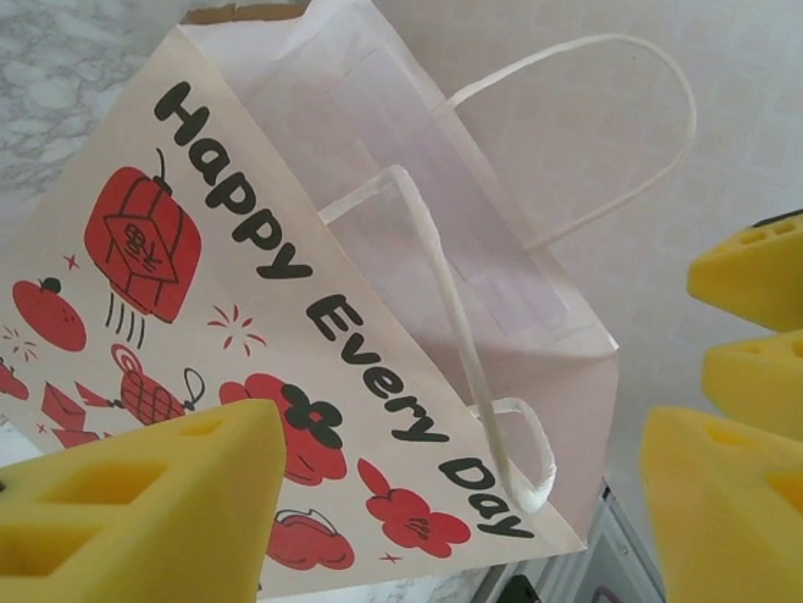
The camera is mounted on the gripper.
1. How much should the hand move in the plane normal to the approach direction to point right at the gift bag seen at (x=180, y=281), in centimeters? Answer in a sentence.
To center the gift bag seen at (x=180, y=281) on the tool axis, the gripper moves 9.7 centimeters to the left and 2.8 centimeters down.
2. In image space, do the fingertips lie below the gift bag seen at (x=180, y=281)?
Yes.
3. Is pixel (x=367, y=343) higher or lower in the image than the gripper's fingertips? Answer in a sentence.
In the image, pixel (x=367, y=343) appears higher than the gripper's fingertips.
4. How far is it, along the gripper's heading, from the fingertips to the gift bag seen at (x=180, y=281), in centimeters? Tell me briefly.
Still 9.1 centimeters.
